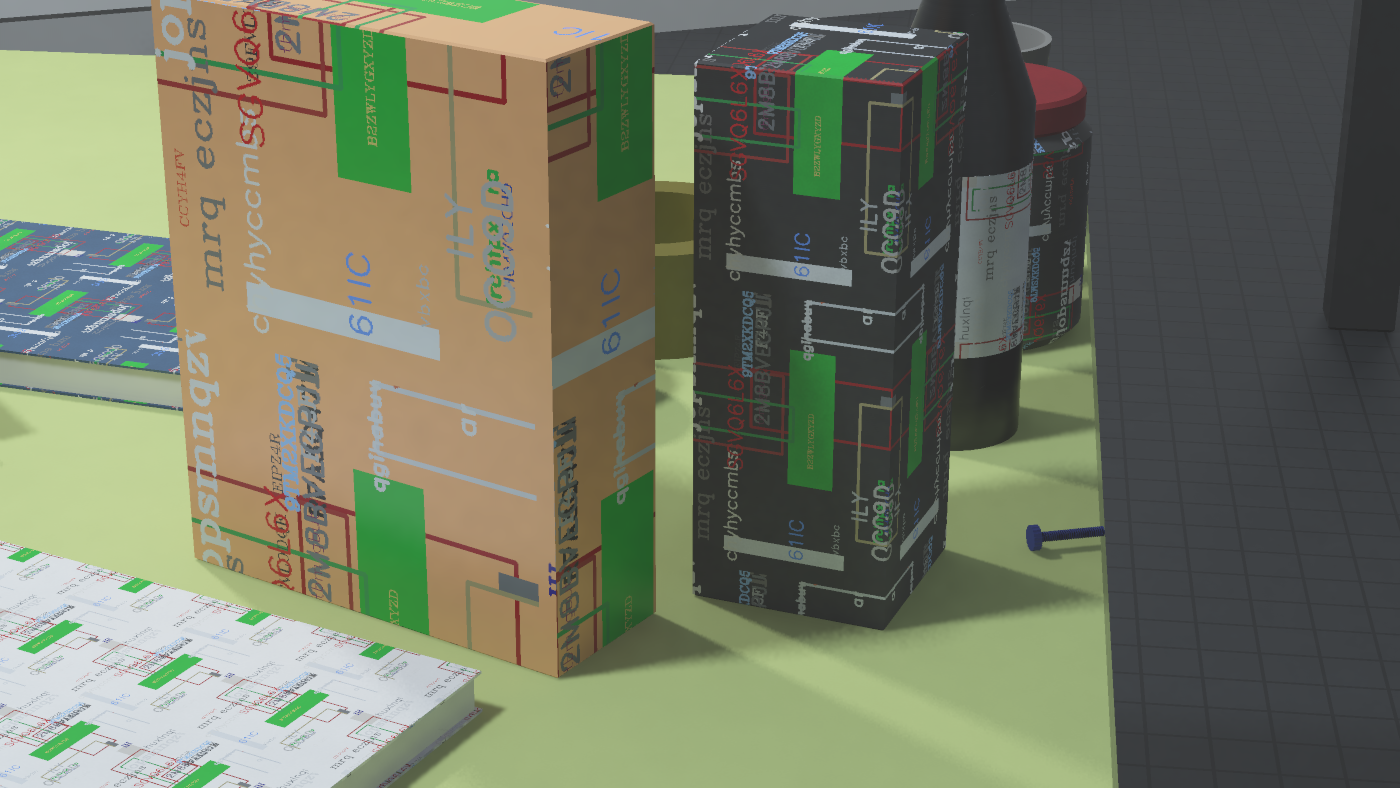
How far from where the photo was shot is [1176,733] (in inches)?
81.41

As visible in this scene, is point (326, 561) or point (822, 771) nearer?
point (822, 771)

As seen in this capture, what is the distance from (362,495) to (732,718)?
0.497ft

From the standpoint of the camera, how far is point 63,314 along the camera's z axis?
1.111 m

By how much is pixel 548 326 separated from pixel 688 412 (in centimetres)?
26.7

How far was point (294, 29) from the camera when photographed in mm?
814

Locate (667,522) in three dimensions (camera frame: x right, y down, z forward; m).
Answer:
(-0.012, 0.048, 0.955)

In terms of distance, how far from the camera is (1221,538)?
2412 millimetres

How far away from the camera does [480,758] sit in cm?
79.3

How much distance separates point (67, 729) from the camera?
0.779 meters

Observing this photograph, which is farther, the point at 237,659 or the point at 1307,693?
the point at 1307,693

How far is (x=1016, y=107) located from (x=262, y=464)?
1.044 feet

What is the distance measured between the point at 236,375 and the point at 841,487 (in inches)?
8.41

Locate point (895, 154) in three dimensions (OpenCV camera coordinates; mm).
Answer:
(62, -76, 809)

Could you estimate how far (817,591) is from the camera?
87.8cm

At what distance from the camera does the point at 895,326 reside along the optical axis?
0.831 m
